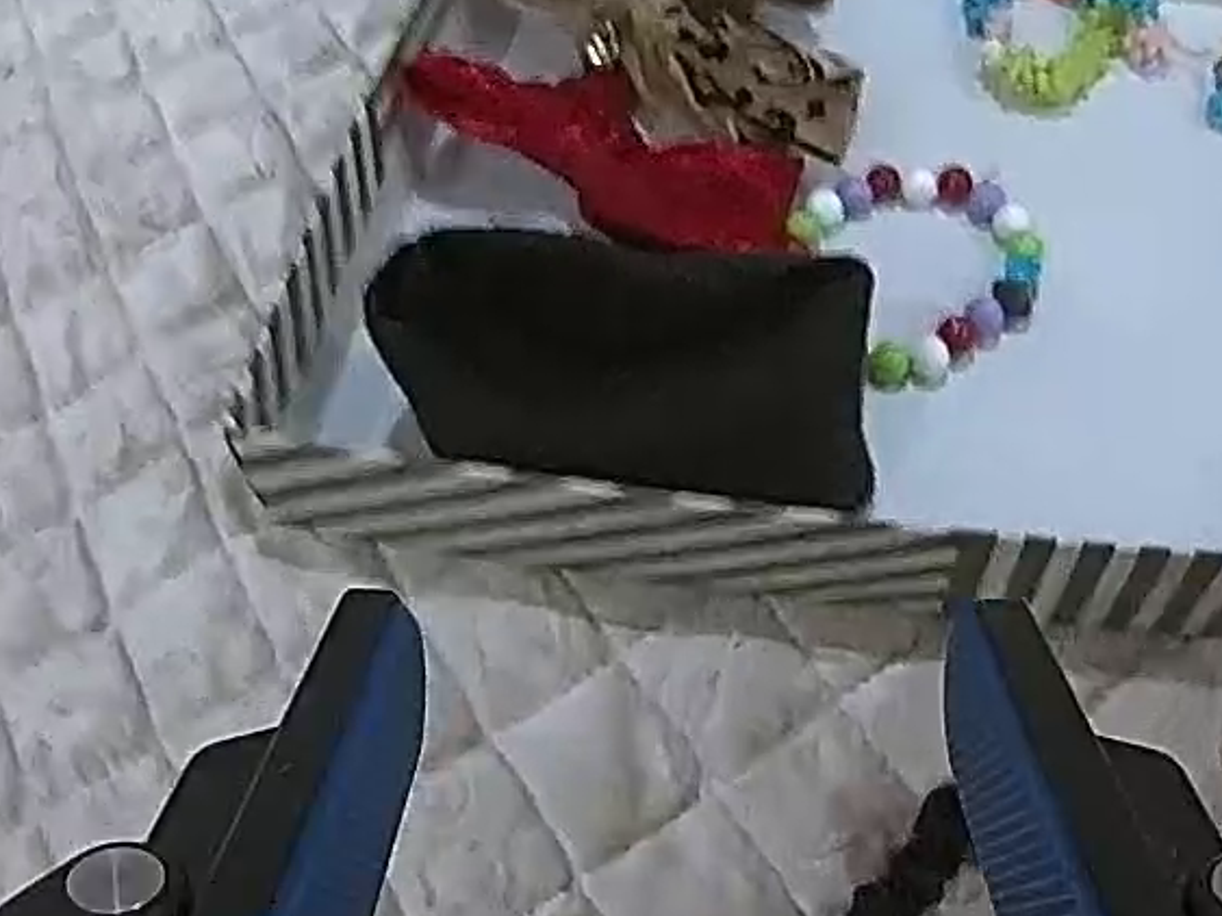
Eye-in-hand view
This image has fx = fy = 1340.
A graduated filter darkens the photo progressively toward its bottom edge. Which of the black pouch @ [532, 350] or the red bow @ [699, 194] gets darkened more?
The black pouch.

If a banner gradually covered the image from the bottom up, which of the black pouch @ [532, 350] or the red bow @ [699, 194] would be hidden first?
The black pouch.

